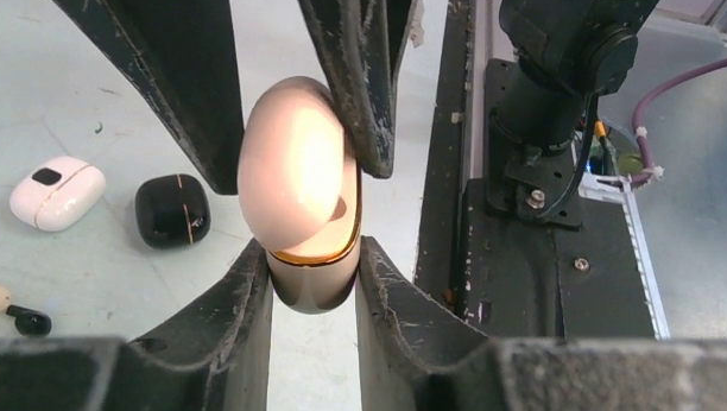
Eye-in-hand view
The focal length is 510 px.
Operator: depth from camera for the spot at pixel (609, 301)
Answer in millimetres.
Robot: Around 339 mm.
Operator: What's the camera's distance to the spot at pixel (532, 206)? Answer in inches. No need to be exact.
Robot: Estimated at 15 in.
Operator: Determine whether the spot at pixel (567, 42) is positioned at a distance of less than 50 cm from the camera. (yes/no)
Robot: yes
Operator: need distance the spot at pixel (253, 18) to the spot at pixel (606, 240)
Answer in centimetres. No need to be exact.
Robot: Looks like 38 cm.
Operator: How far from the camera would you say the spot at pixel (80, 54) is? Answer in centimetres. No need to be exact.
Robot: 43 cm, roughly.
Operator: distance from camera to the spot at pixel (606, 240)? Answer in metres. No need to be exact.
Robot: Close to 0.37 m.
